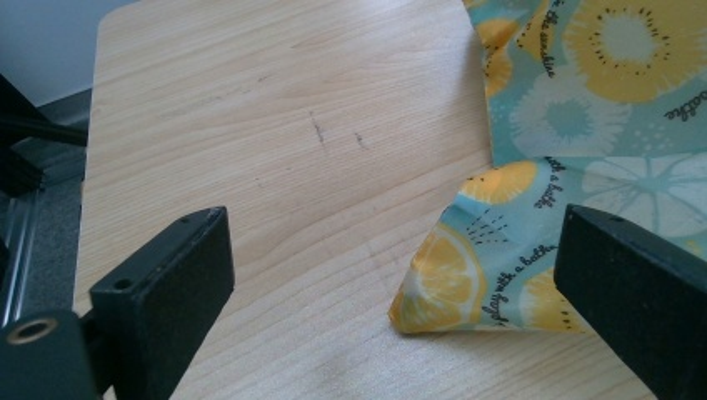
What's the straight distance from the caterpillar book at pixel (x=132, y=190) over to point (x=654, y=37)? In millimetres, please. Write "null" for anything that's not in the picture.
null

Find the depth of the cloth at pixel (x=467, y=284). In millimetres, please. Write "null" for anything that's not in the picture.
132 mm.

